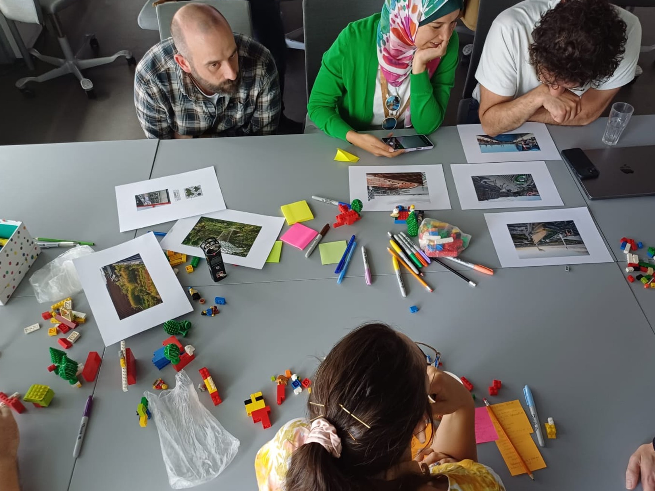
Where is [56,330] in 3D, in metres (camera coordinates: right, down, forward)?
(-0.70, 0.22, 1.30)

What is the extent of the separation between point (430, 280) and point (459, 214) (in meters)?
0.29

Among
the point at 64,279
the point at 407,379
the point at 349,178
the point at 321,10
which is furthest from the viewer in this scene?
the point at 321,10

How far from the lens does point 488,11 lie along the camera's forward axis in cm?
224

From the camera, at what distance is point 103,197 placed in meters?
1.66

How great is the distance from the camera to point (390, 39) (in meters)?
1.75

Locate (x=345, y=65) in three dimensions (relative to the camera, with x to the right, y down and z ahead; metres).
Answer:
(0.07, -0.67, 1.87)

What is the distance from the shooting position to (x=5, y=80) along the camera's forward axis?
139 inches

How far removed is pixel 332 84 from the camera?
190 centimetres

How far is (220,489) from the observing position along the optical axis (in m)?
1.04

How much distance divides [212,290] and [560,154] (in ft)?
4.27

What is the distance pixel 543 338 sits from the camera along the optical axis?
1.26 meters

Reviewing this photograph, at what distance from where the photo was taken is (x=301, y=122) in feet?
9.67

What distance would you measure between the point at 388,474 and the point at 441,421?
287 mm

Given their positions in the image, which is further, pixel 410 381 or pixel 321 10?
pixel 321 10

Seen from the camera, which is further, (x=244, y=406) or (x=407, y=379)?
(x=244, y=406)

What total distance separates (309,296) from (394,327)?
25cm

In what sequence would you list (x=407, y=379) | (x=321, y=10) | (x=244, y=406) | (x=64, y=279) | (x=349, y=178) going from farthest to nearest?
(x=321, y=10) > (x=349, y=178) > (x=64, y=279) > (x=244, y=406) > (x=407, y=379)

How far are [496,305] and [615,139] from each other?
94 centimetres

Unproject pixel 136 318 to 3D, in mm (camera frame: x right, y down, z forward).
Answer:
(-505, 194, 1333)

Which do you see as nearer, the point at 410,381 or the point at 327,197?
the point at 410,381

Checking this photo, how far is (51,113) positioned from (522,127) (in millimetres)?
2963

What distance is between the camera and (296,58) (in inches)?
146
